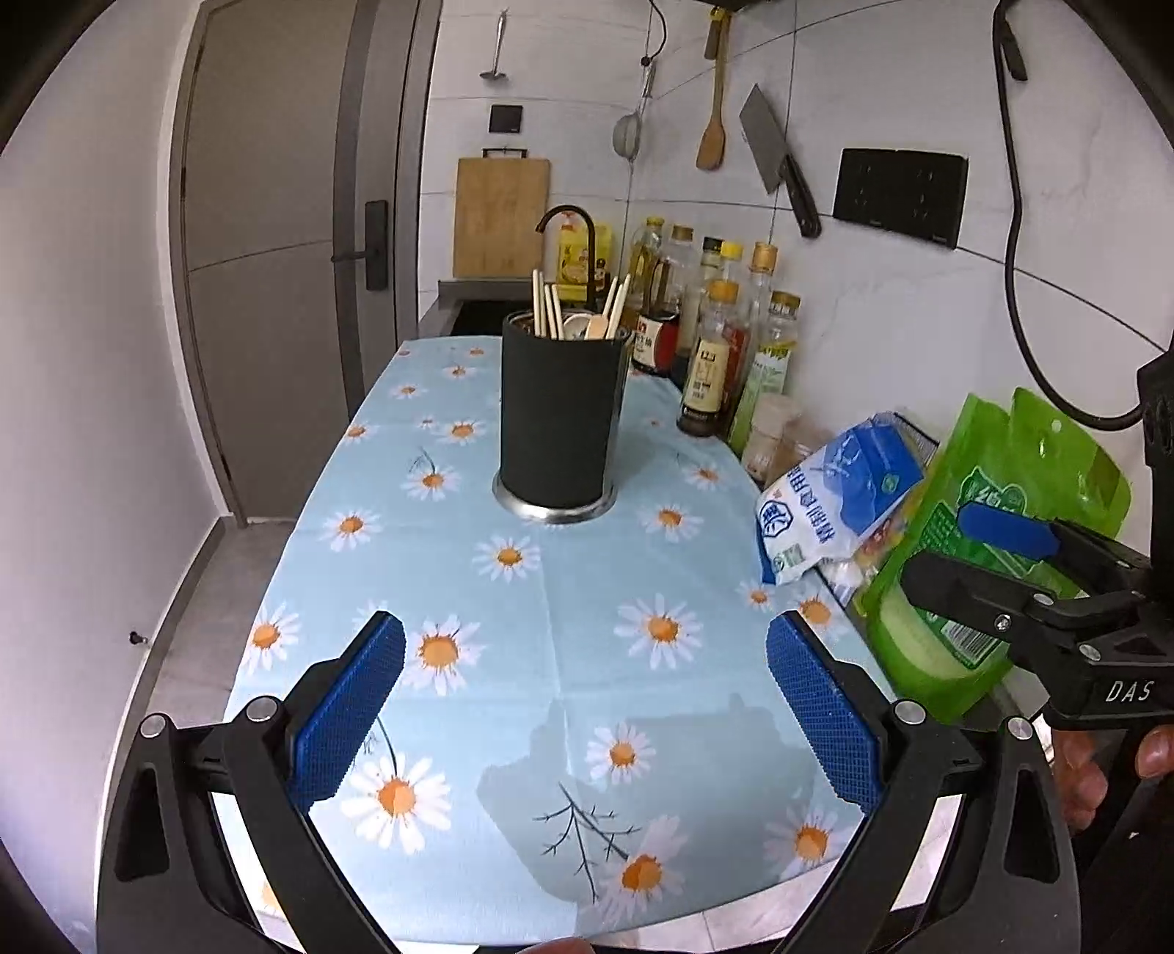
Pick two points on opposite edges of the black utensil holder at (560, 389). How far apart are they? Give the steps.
Physical size: about 9.8 cm
Edges: (501, 412), (617, 425)
Size in pixels = sqrt((617 - 501)^2 + (425 - 412)^2) = 117 px
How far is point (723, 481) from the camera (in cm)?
48.8
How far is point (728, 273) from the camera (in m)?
0.545
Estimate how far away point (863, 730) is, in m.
0.063
